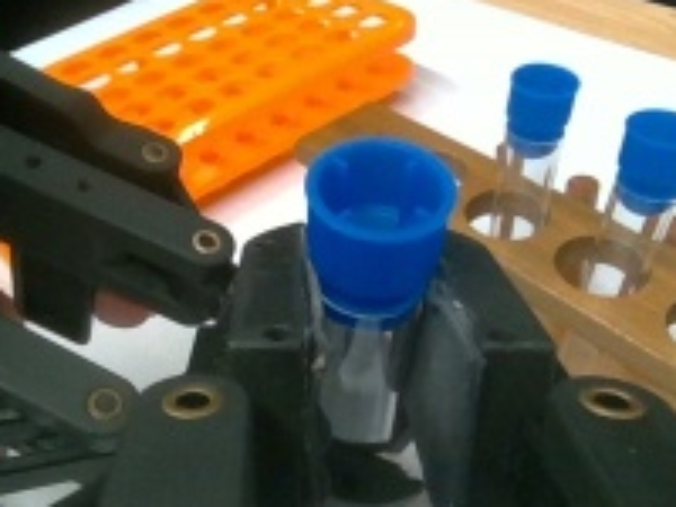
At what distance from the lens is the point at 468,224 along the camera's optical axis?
0.20m

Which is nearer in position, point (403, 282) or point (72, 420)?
point (403, 282)

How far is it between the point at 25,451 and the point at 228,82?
27.8 centimetres

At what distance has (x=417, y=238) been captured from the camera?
71 mm

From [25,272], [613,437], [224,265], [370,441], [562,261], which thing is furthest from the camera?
[562,261]

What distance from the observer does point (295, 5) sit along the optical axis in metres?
0.42

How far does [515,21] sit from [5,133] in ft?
1.33

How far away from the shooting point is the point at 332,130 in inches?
9.67

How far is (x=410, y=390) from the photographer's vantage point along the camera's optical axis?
0.09m

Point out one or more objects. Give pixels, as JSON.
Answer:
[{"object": "blue cap", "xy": [376, 224]}]

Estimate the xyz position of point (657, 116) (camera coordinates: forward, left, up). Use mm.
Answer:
(164, -69, 30)

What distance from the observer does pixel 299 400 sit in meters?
0.07

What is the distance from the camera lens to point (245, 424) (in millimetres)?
64

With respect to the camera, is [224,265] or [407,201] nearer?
[407,201]

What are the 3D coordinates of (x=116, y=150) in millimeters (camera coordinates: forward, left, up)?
(136, 42, 20)

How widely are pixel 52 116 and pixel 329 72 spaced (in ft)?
0.80

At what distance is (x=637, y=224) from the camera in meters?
0.17

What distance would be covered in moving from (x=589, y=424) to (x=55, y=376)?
0.243 feet
